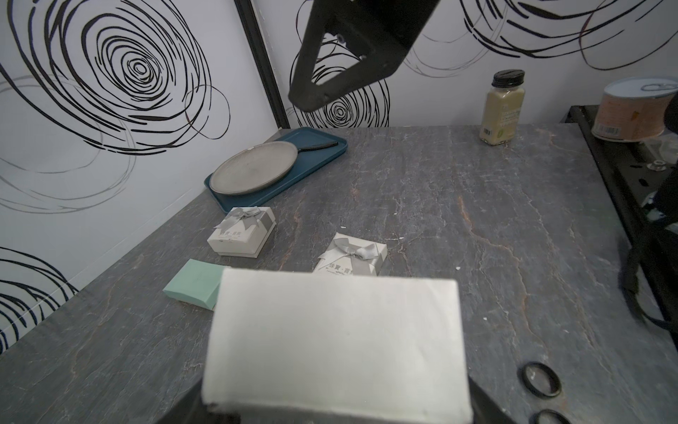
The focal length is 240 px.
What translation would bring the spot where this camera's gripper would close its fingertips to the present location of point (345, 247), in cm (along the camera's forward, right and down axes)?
(21.0, 1.1, -1.0)

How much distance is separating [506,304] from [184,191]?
2.063 ft

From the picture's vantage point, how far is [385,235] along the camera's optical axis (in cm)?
33.8

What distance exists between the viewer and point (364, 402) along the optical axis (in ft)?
0.206

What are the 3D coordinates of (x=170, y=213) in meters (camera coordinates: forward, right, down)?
(0.533, -0.374, 0.000)

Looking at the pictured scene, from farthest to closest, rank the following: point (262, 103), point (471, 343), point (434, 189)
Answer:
point (262, 103), point (434, 189), point (471, 343)

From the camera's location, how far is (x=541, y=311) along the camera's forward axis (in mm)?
225

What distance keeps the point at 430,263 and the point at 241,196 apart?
37.6 centimetres

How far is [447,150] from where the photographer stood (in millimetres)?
460

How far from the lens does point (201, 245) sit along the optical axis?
0.414 metres

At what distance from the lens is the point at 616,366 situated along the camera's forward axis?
186 mm

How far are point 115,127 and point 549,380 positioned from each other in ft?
2.273

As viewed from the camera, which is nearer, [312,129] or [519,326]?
[519,326]

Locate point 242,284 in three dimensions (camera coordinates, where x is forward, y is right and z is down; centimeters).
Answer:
(7.4, -3.0, 2.1)

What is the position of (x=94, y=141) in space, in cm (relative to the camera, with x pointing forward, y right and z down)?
(42.2, -43.1, -11.9)

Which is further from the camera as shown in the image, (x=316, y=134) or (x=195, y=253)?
(x=316, y=134)

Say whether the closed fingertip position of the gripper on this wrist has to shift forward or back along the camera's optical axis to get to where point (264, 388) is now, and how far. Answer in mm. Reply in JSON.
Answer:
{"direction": "back", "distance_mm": 30}

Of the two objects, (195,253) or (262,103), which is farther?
(262,103)

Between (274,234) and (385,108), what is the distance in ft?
1.449

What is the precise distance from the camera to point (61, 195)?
39.6 cm

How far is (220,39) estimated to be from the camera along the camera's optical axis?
581 millimetres

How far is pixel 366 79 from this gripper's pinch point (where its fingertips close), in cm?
14.3

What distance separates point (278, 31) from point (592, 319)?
0.794 m

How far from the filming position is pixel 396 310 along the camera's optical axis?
0.224 feet

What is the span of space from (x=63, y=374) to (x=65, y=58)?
0.436 meters

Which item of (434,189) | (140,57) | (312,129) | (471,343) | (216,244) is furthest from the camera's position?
(312,129)

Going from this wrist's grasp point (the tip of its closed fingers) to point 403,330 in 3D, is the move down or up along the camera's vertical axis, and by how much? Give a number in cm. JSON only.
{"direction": "up", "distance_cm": 2.0}
